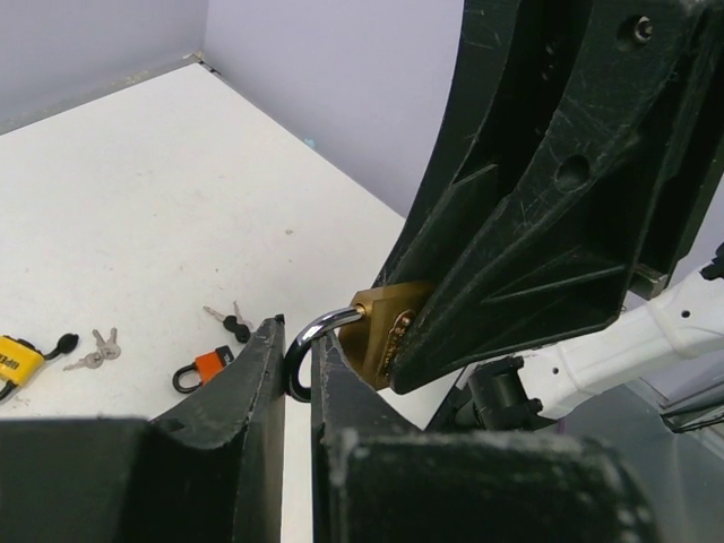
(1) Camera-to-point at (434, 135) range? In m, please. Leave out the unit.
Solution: 0.778
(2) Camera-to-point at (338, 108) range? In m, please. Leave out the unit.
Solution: 0.843
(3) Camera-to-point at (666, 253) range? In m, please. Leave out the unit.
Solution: 0.151
